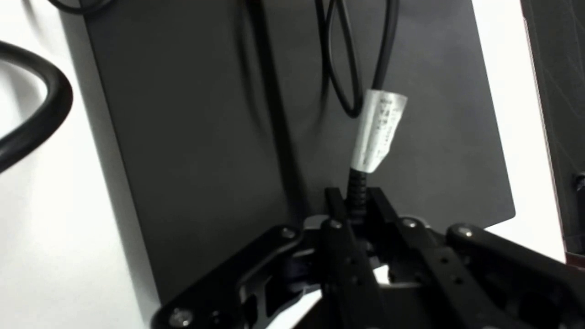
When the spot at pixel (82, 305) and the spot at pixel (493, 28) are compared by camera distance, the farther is the spot at pixel (493, 28).
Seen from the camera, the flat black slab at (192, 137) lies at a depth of 169 millimetres.
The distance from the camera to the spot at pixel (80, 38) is 167 millimetres.
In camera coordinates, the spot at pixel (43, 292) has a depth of 160 millimetres.
